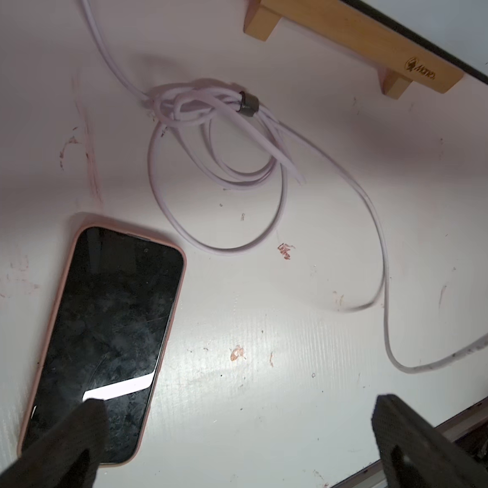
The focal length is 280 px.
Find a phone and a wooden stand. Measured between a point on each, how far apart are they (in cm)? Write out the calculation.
Phone: at (119, 289), depth ≈ 19.1 cm
Wooden stand: at (331, 18), depth ≈ 19.5 cm
Gap across the image ≈ 22.7 cm
Depth gap = 19.5 − 19.1 = 0.4 cm
Straight-line distance = √(gap across the image² + depth gap²) = √(22.7² + 0.4²) = 22.7 cm
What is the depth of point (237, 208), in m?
0.234
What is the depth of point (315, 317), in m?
0.272
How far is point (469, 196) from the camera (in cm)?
36.0
